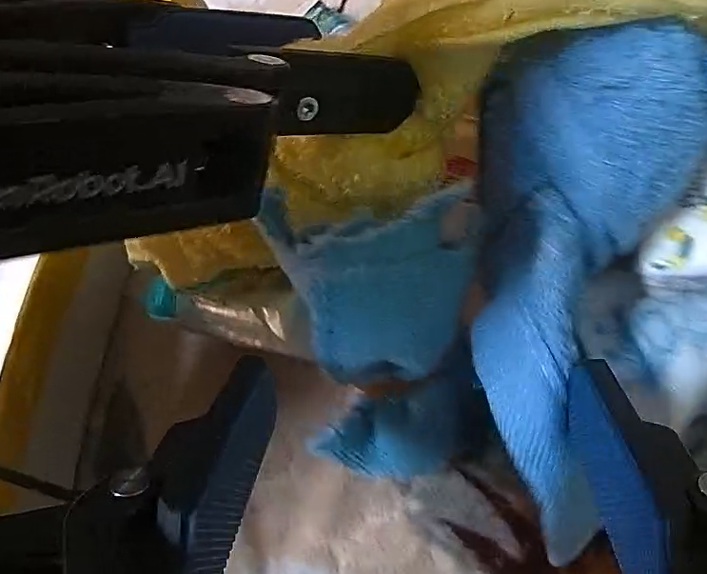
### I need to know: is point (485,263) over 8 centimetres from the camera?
Yes

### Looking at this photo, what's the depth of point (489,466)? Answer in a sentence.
It's about 15.6 centimetres away.

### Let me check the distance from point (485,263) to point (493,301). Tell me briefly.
About 1.1 centimetres, straight-line.

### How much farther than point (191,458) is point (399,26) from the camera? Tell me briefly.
Around 3.6 centimetres deeper.

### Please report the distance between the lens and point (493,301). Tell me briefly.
About 13.3 centimetres from the camera.

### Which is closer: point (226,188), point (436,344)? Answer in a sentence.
Pretty sure it's point (226,188).

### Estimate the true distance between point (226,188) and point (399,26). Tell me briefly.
Close to 7.0 centimetres.

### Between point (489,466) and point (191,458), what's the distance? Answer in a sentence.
I'd say 9.6 centimetres.

